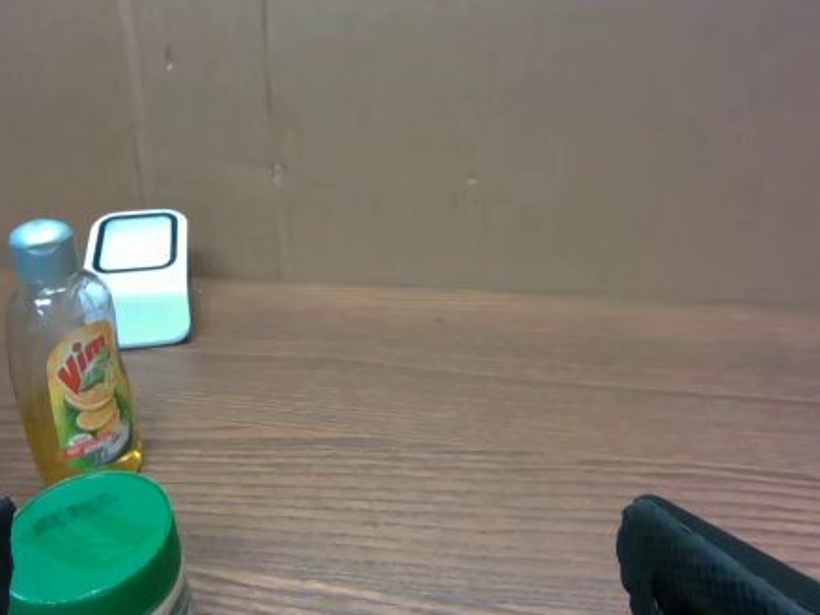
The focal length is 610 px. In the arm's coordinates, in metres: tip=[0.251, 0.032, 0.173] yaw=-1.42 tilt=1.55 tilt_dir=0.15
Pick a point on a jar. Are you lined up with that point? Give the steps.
Jar: at (98, 591)
Going straight down, the gripper lands: below the image
Offset right in the image ≈ -0.082 m
Offset up in the image ≈ 0.072 m
Image right, in the arm's axes = (cos(yaw), sin(yaw)) = (cos(-1.42), sin(-1.42)) = (0.150, -0.989)
Image up, in the arm's axes = (-sin(yaw), cos(yaw)) = (0.989, 0.150)
Move = offset right × image right + offset up × image up = -0.082 × (0.150, -0.989) + 0.072 × (0.989, 0.150) = (0.059, 0.092) m
Goal = tip + move = (0.251, 0.032) + (0.059, 0.092) = (0.310, 0.124) m
Distance to move = √(0.059² + 0.092²) = 0.109 m
Lined up (within 0.02 m)? 0.109 ≥ 0.02, so no
